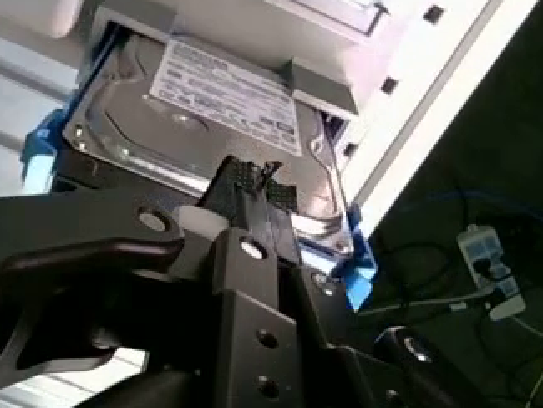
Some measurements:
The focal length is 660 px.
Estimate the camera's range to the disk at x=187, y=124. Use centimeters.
~23.0cm
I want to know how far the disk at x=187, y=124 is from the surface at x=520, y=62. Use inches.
~42.5in
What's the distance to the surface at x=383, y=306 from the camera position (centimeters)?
~144.0cm
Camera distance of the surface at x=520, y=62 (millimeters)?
~1189mm
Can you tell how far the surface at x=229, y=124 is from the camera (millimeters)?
~244mm
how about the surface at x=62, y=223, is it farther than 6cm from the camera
Yes
